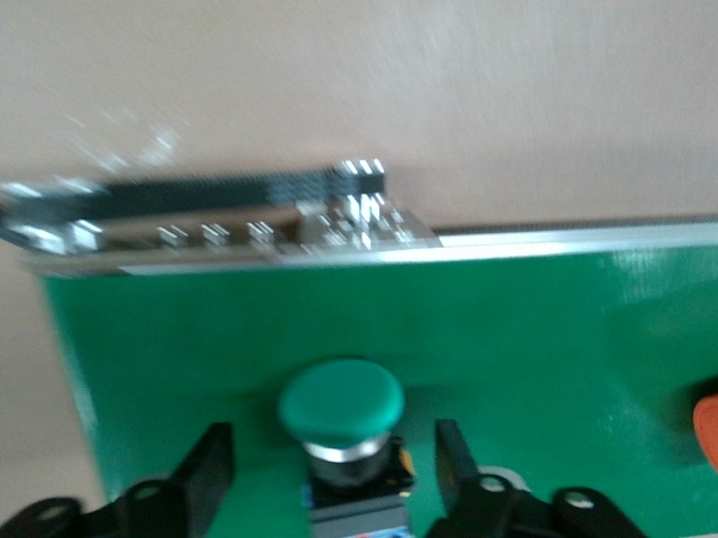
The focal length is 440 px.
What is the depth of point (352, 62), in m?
0.187
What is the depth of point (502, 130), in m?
0.204
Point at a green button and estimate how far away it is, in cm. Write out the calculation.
Location: (342, 402)
Endpoints: (285, 425), (396, 380)
Size in pixels = √((396 - 285)² + (425 - 380)²) = 120 px
Physical size ≈ 4.2 cm
Depth = focal length · physical size / size in pixels = 440 · 4.2 / 120 = 15.4 cm
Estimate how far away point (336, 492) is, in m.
0.155
